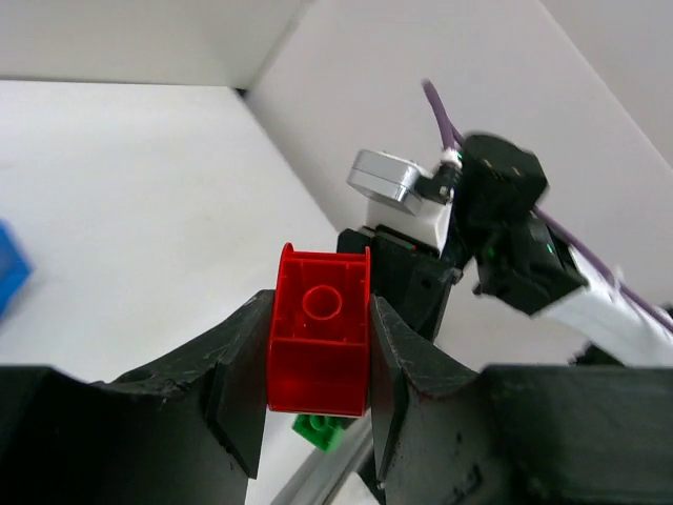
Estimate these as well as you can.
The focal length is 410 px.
Pixel (196, 244) — depth?
A. 457 millimeters
B. 662 millimeters

B. 662 millimeters

i need the depth for pixel (362, 63)
A. 234 millimeters
B. 441 millimeters
C. 1566 millimeters
D. 831 millimeters

D. 831 millimeters

the depth at pixel (460, 226)?
A. 1941 millimeters
B. 1080 millimeters
C. 334 millimeters
D. 601 millimeters

C. 334 millimeters

what's the real distance pixel (362, 63) to pixel (460, 226)
A. 1052 millimeters
B. 618 millimeters

B. 618 millimeters

is pixel (363, 47) closer than 2000 millimeters to the camera
A. No
B. Yes

B. Yes

Is the camera more than 360 millimeters away from pixel (153, 321)?
A. No
B. Yes

B. Yes

For this image, determine the depth of pixel (137, 279).
A. 565 millimeters
B. 877 millimeters
C. 1362 millimeters

A. 565 millimeters

What depth does the camera see pixel (203, 381) at?
A. 72 millimeters
B. 146 millimeters

A. 72 millimeters

